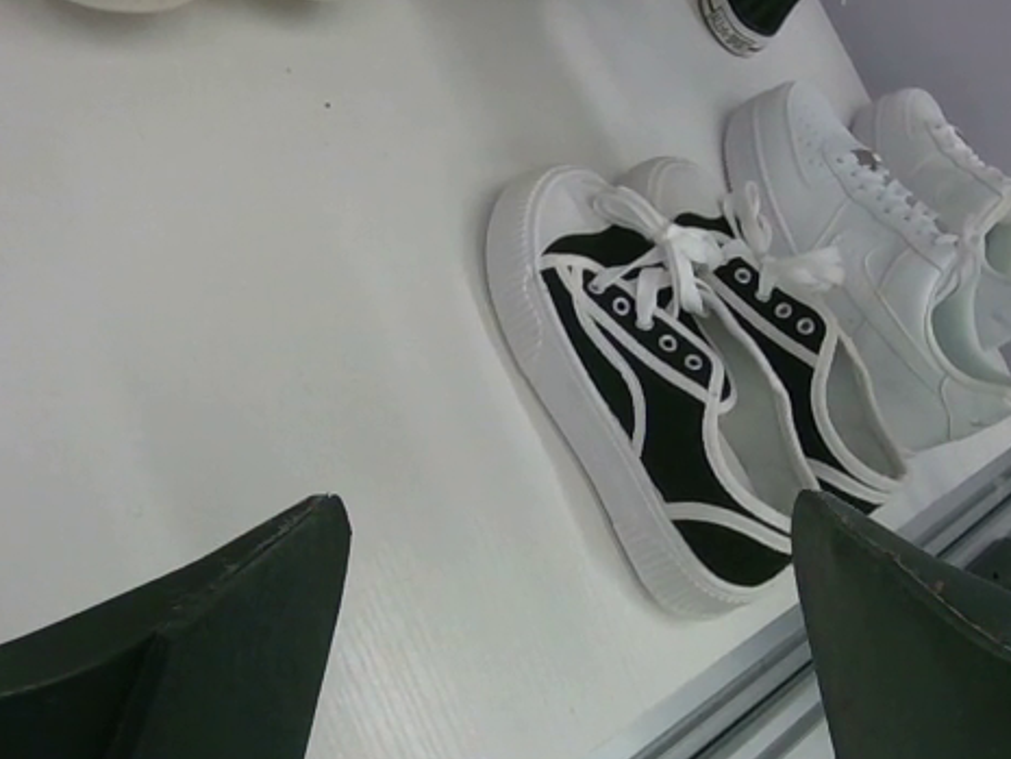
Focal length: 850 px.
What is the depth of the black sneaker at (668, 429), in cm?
42.9
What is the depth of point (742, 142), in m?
0.597
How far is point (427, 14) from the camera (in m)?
0.482
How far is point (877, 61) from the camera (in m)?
0.824
